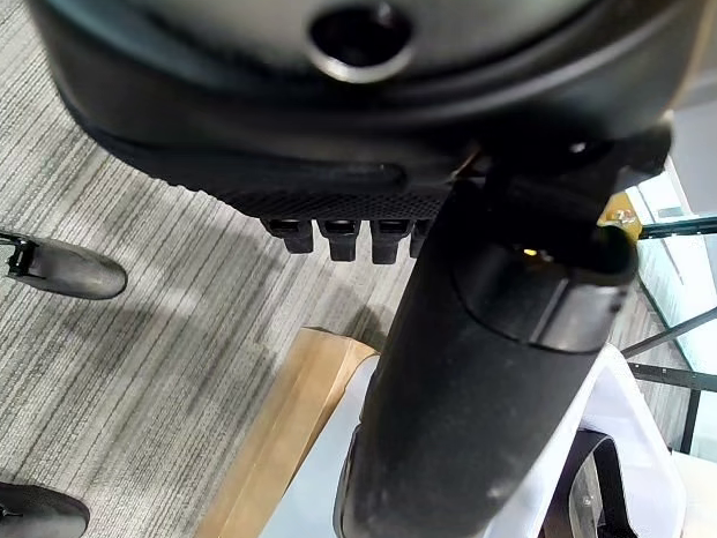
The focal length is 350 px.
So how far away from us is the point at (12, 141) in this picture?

Approx. 17.7 inches

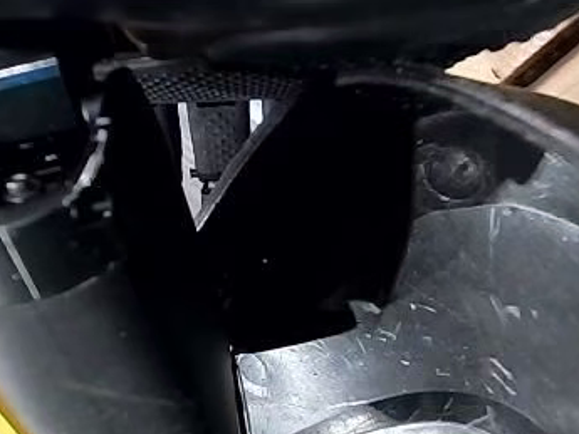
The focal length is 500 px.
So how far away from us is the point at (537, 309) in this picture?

Approx. 4.0 inches

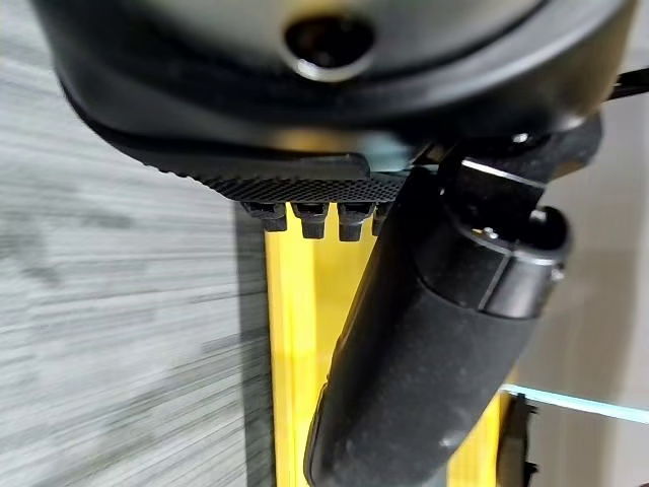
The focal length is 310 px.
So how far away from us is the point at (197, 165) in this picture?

Approx. 2.6 inches

